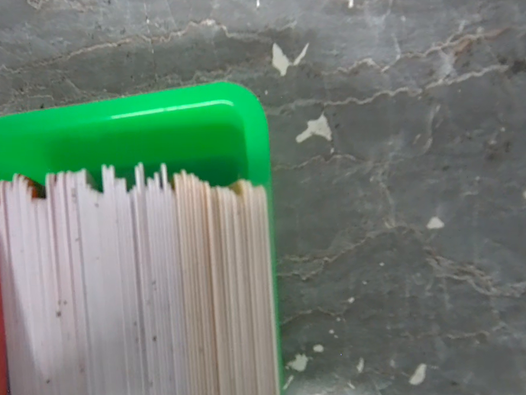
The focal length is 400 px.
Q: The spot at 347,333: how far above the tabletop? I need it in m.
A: 0.000 m
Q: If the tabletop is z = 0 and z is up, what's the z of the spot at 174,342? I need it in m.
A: 0.052 m
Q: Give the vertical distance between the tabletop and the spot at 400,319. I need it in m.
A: 0.000 m
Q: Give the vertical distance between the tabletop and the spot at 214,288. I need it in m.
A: 0.052 m
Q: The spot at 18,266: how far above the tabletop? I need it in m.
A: 0.052 m
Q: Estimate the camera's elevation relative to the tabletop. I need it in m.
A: 0.136 m
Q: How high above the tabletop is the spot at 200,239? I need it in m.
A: 0.052 m
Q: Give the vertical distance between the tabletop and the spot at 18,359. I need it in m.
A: 0.053 m
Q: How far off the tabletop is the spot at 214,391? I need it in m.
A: 0.052 m
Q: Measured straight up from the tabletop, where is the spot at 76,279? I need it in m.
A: 0.052 m
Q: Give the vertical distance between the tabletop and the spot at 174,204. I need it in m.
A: 0.052 m
